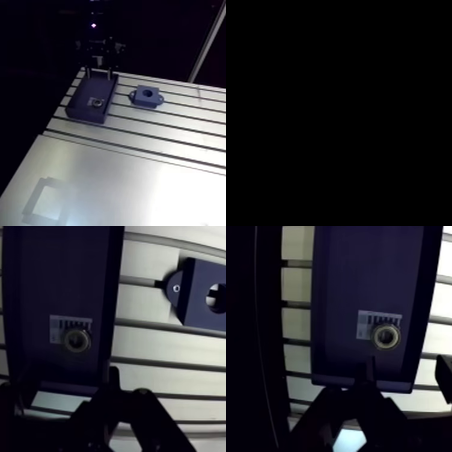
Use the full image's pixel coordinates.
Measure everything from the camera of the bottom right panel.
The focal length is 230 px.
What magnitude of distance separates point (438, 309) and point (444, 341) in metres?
0.044

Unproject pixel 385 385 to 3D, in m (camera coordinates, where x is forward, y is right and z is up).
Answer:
(0.273, 0.056, -0.056)

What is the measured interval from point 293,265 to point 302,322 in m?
0.071

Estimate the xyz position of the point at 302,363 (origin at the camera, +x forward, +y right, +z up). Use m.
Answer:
(0.309, -0.049, -0.033)

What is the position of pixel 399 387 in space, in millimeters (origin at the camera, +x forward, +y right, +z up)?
(271, 74, -60)

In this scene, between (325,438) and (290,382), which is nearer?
(325,438)

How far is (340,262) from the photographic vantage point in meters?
0.243

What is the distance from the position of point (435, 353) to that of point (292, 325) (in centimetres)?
18.4

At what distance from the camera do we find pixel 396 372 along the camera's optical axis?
28.3 cm

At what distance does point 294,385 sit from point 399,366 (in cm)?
15.2

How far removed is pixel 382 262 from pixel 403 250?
27 millimetres

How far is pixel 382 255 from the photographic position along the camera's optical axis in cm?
23.3

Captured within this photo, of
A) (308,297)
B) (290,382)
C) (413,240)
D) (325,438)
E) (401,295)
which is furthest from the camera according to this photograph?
(290,382)

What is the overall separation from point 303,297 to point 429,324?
15.6cm

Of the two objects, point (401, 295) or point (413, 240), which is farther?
point (401, 295)

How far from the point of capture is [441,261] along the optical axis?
230mm

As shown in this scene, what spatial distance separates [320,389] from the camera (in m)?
0.323

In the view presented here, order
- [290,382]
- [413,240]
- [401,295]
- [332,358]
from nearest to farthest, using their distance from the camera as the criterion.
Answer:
[413,240] < [401,295] < [332,358] < [290,382]

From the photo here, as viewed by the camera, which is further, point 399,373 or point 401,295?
point 399,373

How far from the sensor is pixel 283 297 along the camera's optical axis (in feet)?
0.896

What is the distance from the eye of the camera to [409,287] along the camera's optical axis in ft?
0.794

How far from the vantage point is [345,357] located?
28.8cm

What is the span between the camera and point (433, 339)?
0.269m
